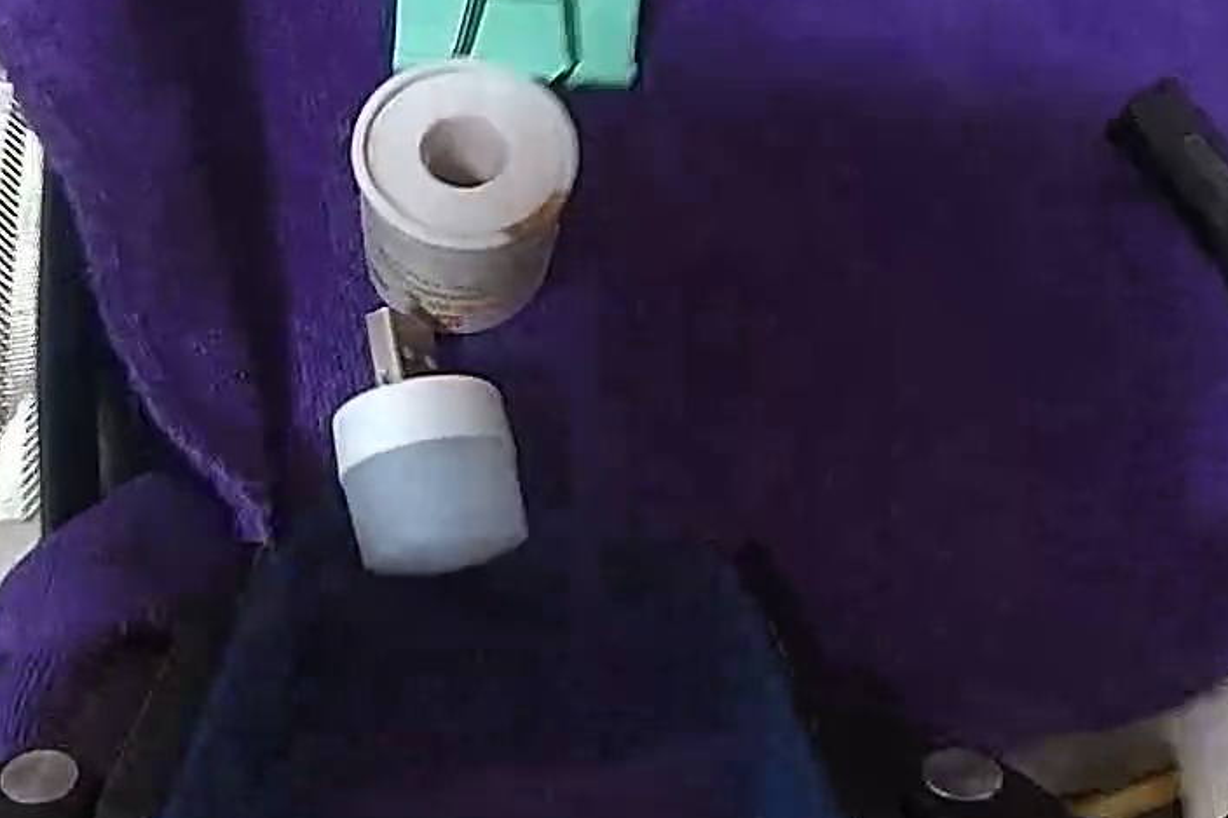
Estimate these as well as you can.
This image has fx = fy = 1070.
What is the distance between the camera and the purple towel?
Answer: 171 millimeters
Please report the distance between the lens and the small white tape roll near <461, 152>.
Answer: 147 millimeters
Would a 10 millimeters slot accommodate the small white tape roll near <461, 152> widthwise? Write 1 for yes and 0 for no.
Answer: 0
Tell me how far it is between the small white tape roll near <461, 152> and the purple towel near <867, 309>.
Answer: 74 millimeters
